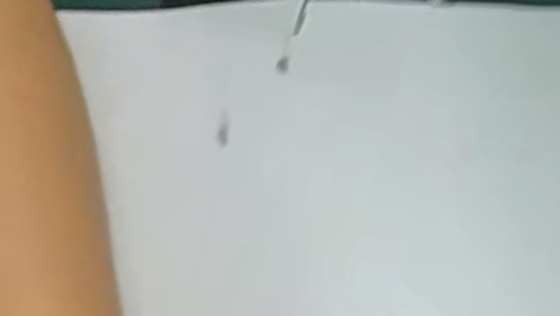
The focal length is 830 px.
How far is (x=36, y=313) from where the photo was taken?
0.716 feet

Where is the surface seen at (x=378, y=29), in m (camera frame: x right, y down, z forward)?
(0.039, -0.051, 0.335)

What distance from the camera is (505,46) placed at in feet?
1.10

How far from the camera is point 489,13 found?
1.101 feet

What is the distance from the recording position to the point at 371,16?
0.33m

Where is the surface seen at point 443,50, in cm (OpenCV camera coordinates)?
(6.5, -4.3, 33.6)

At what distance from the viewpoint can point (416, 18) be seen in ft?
1.10

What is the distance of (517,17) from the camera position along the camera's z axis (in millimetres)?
335

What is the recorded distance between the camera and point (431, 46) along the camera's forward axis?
1.101ft

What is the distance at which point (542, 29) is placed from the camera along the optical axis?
333 mm

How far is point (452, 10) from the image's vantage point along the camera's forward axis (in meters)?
0.34

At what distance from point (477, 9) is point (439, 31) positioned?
17 mm

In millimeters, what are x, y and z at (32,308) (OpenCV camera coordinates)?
(-66, 40, 219)
